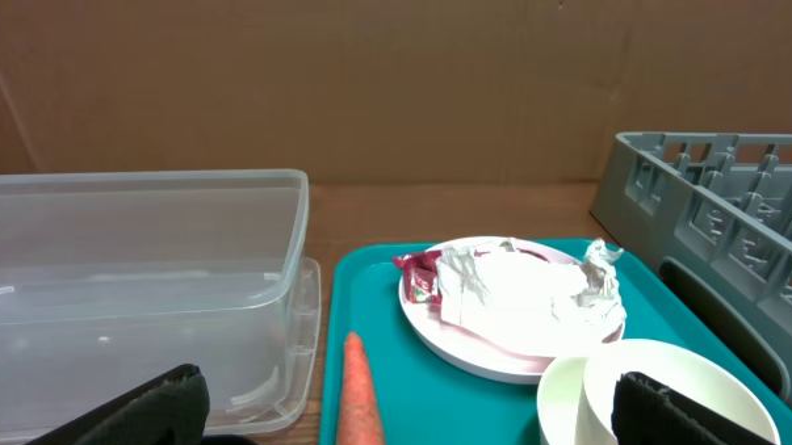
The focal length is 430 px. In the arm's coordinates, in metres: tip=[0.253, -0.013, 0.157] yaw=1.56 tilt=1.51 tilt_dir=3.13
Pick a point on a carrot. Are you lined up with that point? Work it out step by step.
Carrot: pixel (361, 414)
Where the gripper would land if lowered straight down: below the image
Error right in the image ≈ -0.023 m
Error up in the image ≈ 0.100 m
Image right, in the arm's axes = (cos(yaw), sin(yaw)) = (cos(1.56), sin(1.56)) = (0.011, 1.000)
Image up, in the arm's axes = (-sin(yaw), cos(yaw)) = (-1.000, 0.011)
Move = error right · image right + error up · image up = -0.023 · (0.011, 1.000) + 0.100 · (-1.000, 0.011) = (-0.100, -0.022) m
Goal = tip + move = (0.253, -0.013) + (-0.100, -0.022) = (0.153, -0.035) m
Length of the move = √((-0.100)² + (-0.022)²) = 0.102 m
Lined up (within 0.02 m)? 0.102 ≥ 0.02, so no
